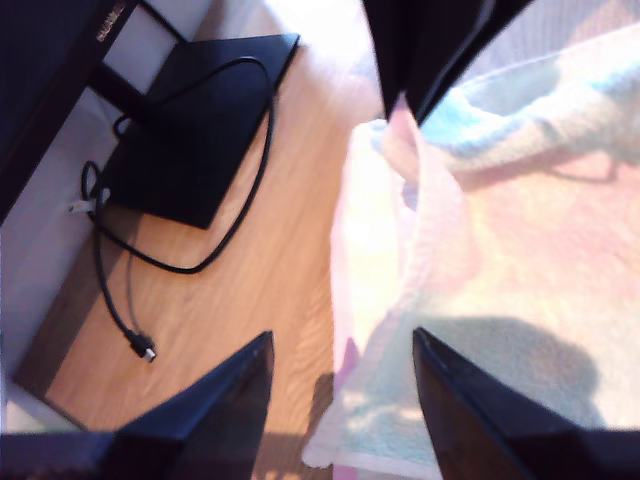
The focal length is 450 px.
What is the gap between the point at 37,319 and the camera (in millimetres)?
401

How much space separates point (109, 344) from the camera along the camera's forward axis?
0.341m

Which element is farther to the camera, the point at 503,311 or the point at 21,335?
the point at 21,335

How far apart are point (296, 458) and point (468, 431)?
16.1 centimetres

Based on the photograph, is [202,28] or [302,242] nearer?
[302,242]

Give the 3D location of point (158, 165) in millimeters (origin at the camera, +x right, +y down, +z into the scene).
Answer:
(-147, -70, 396)

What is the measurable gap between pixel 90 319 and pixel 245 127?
0.650ft

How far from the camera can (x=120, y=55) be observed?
0.427 meters

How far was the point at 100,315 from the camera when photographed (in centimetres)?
36.1

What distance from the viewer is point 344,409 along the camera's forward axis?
0.714 feet

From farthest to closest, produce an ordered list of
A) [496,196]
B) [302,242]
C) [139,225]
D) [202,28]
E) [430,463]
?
1. [202,28]
2. [139,225]
3. [302,242]
4. [496,196]
5. [430,463]

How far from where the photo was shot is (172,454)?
72mm

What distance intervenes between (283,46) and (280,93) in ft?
0.150

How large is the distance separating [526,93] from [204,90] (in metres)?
0.277

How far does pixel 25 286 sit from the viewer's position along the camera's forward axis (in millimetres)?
390

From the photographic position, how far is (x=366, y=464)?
0.209 meters

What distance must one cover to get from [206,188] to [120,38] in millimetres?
193

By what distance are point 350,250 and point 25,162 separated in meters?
0.209

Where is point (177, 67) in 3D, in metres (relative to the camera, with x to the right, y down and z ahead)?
(-0.148, -0.177, 0.451)

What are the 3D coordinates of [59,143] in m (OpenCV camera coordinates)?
(-0.233, -0.089, 0.396)

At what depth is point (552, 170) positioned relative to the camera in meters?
0.222

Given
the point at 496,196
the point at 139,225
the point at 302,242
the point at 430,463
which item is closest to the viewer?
the point at 430,463

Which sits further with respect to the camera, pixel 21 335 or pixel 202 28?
pixel 202 28
